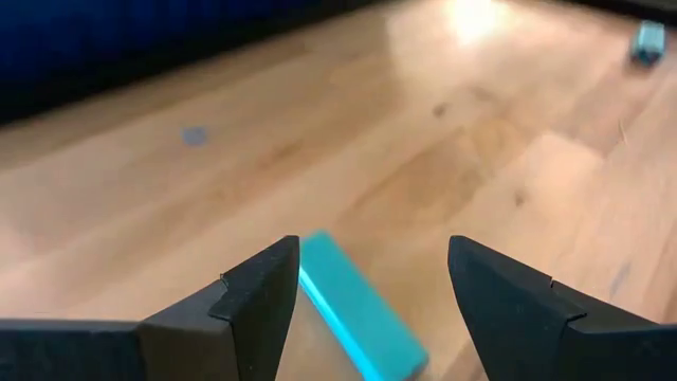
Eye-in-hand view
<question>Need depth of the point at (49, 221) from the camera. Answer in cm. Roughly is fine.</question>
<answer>Maybe 18 cm.</answer>
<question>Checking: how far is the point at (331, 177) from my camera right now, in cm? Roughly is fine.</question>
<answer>That's 22 cm.</answer>
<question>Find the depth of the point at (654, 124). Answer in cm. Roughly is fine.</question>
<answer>Estimated at 28 cm.</answer>
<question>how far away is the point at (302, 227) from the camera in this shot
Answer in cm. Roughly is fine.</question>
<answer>It's 19 cm away.</answer>
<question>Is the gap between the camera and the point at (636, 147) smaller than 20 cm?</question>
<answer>no</answer>
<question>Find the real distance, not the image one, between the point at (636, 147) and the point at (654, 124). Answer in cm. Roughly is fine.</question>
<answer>Looks like 5 cm.</answer>
